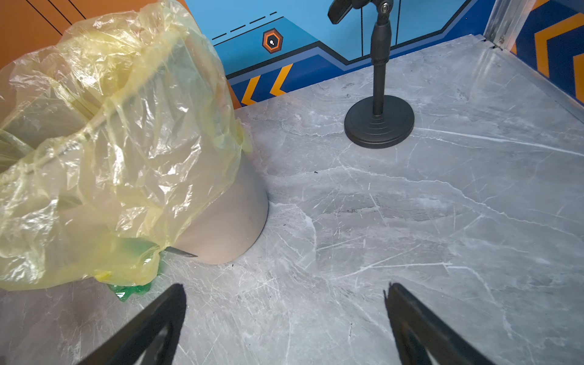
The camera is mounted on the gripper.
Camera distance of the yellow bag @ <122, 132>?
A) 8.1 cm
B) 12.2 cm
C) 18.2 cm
B
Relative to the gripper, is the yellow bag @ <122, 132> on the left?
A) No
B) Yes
B
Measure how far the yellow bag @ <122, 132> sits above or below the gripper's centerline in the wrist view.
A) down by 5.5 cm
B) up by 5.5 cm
B
